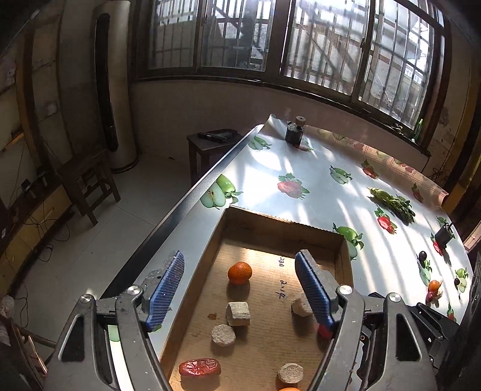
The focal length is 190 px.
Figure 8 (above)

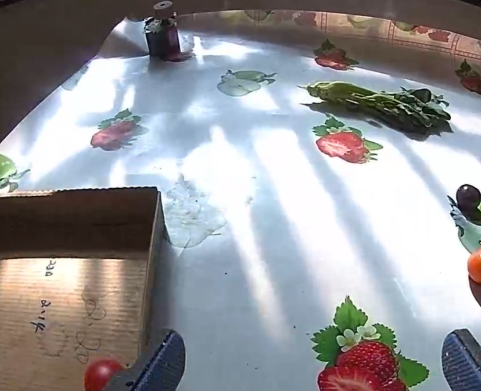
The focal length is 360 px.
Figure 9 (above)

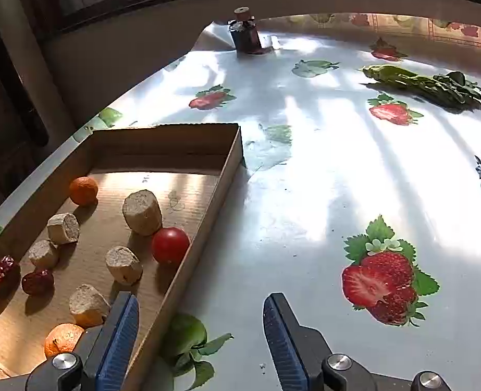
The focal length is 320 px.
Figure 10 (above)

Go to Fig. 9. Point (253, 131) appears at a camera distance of 391 millimetres.
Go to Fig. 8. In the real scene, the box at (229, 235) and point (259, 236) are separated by 48 millimetres, point to point.
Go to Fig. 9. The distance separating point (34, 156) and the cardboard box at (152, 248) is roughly 258 millimetres.
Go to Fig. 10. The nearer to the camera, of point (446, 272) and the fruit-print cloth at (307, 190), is point (446, 272).
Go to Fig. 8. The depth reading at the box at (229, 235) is 284 millimetres.
